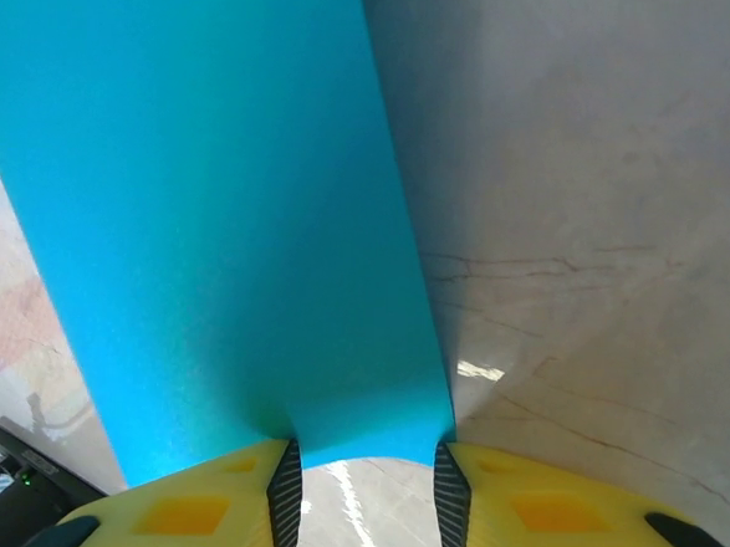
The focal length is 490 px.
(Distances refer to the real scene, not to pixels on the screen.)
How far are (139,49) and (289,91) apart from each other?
25 mm

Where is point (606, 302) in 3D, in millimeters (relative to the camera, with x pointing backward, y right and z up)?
(-58, 29, -3)

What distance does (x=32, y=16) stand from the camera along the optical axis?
75 mm

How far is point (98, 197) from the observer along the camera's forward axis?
8.8 centimetres

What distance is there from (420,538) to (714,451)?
0.08m

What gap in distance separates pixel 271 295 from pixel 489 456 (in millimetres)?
45

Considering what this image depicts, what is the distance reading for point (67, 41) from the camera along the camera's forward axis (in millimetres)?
75

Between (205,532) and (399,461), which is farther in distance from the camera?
(399,461)

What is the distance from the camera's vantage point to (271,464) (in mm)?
78

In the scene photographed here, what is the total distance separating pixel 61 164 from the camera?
8.9 cm

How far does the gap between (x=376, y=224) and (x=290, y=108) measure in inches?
0.75

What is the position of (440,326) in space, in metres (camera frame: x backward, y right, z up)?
(-0.074, 0.011, -0.008)

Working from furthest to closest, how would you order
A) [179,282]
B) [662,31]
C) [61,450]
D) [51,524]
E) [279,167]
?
[51,524], [61,450], [179,282], [279,167], [662,31]

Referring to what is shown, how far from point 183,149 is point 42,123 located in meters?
0.03

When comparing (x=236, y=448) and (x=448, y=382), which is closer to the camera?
(x=448, y=382)

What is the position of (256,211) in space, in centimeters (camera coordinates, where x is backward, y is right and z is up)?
(-7.5, -1.7, 0.9)

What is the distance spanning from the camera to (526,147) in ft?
0.17

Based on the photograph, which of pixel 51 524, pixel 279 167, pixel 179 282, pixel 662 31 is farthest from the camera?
pixel 51 524

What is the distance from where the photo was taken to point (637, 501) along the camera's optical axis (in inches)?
2.56

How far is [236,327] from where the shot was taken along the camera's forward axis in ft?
0.29

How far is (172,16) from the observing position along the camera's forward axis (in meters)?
0.06

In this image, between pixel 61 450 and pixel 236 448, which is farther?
pixel 61 450

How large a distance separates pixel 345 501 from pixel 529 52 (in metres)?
0.12
